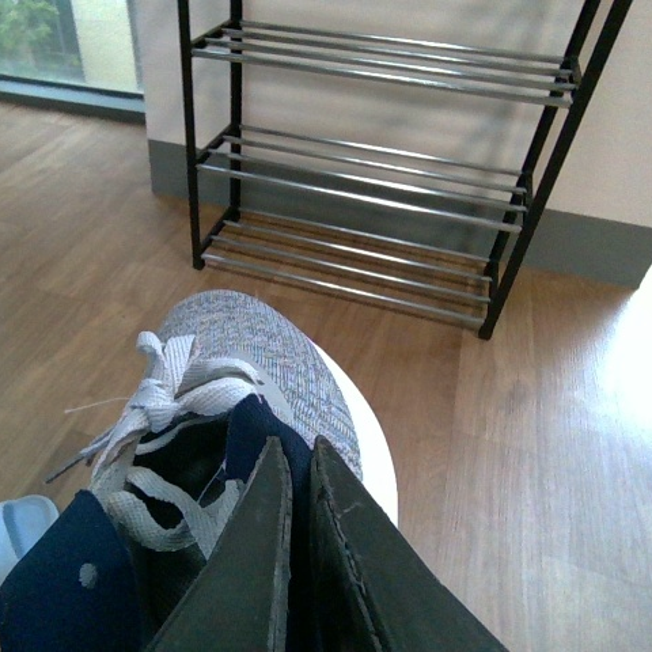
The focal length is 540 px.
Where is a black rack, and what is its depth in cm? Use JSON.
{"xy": [450, 284], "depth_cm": 95.4}
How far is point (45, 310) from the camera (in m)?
0.881
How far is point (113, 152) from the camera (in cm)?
138.3
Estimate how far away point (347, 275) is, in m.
0.969
